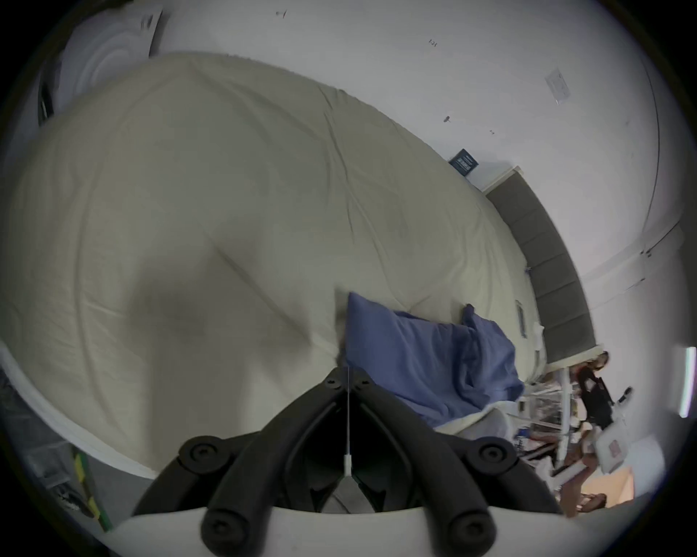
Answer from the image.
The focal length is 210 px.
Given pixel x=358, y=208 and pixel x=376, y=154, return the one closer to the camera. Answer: Pixel x=358, y=208 is in front.
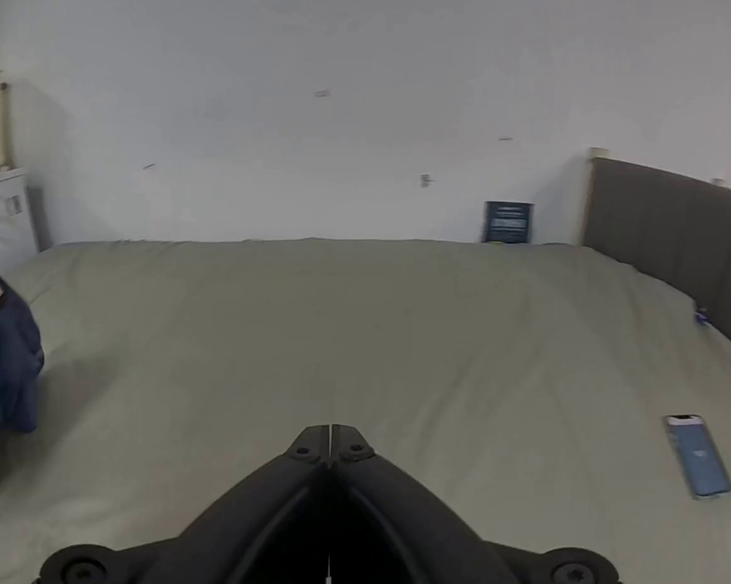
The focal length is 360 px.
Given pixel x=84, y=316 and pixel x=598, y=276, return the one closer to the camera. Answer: Pixel x=84, y=316 is in front.
